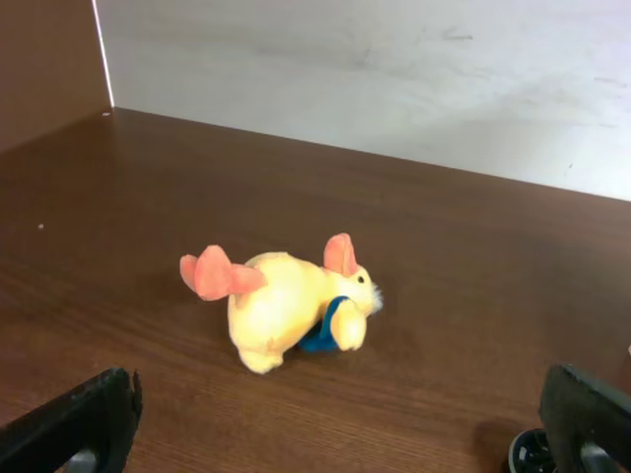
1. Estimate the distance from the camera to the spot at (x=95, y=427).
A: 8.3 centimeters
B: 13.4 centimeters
A
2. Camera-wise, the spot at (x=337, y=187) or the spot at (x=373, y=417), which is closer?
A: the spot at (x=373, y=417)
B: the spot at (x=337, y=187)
A
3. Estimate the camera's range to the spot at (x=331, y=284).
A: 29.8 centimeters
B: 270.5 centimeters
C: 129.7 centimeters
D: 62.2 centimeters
A
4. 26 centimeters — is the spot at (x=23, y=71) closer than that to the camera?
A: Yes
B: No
B
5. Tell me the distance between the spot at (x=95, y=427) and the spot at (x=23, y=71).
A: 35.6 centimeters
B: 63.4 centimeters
B
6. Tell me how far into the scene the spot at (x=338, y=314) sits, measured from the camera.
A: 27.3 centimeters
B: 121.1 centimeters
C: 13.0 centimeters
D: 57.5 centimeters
A
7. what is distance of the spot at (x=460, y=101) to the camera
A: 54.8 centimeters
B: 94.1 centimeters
A
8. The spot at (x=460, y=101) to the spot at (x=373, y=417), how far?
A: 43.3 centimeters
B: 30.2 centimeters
A
